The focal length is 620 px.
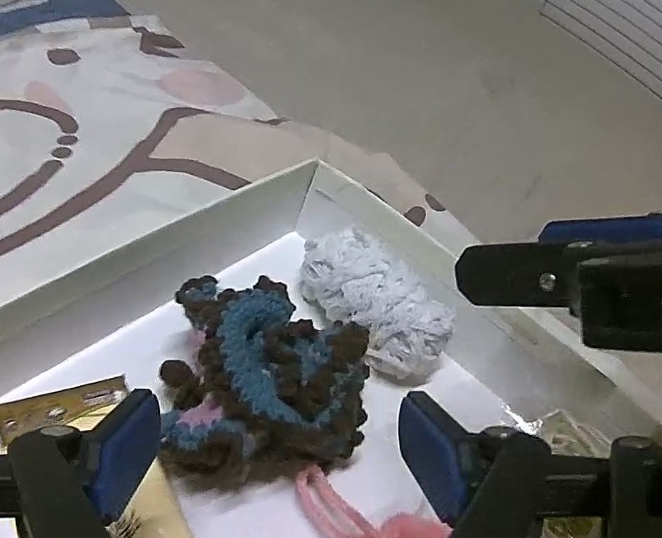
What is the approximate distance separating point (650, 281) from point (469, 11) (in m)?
0.764

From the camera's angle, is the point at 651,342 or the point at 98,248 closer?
the point at 651,342

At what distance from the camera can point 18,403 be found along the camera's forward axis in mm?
197

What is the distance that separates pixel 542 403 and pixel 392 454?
0.087 m

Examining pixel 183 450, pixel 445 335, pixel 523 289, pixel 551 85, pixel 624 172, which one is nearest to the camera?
pixel 523 289

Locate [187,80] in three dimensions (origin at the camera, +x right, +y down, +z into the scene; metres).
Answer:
(-0.099, -0.132, 0.410)

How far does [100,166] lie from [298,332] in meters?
0.174

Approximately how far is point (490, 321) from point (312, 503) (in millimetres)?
130

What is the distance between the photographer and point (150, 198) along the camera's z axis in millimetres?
320

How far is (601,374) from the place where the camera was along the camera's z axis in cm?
27.2

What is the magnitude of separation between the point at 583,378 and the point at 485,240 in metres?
0.176

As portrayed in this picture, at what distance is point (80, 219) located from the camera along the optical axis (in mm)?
297

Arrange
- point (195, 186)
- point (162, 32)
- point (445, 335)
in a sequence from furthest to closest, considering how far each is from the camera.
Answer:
point (162, 32) → point (195, 186) → point (445, 335)

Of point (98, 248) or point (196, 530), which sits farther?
point (98, 248)

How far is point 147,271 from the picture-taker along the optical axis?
10.19 inches

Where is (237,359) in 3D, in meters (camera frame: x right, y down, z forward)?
(-0.032, 0.031, 0.208)

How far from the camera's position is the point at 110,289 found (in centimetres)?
24.3

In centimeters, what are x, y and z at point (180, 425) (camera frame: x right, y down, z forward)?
(-5.1, 5.4, 20.3)

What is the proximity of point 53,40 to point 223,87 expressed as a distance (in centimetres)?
12.9

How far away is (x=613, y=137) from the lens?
67.3 cm

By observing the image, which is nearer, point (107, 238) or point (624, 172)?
point (107, 238)

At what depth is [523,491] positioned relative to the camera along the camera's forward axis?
0.274 ft

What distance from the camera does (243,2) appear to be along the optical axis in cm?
58.9
